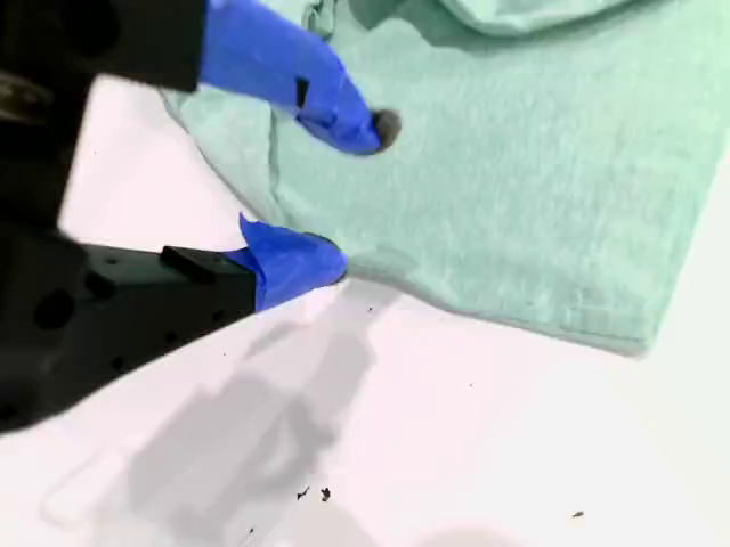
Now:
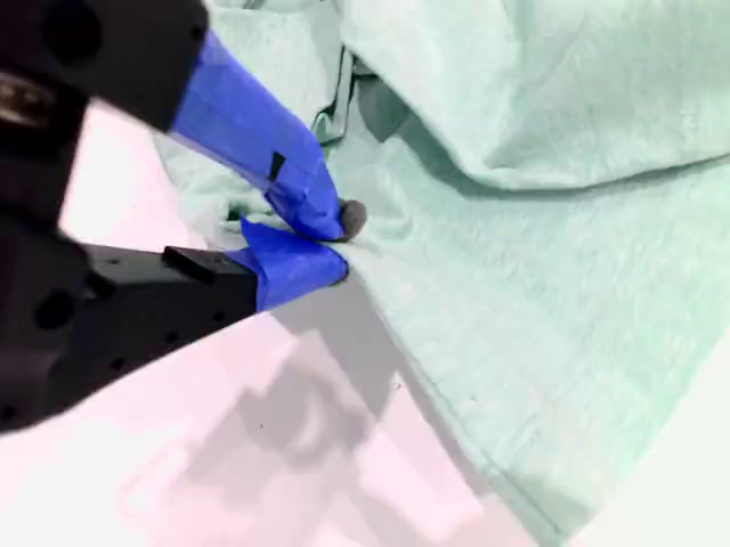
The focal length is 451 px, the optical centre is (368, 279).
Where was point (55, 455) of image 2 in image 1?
out of view
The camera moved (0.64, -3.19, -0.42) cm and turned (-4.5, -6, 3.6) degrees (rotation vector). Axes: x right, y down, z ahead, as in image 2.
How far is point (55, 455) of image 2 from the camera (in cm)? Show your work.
Match in image 1: out of view, so can't triangulate
Depth by eye ≈ 16.2 cm
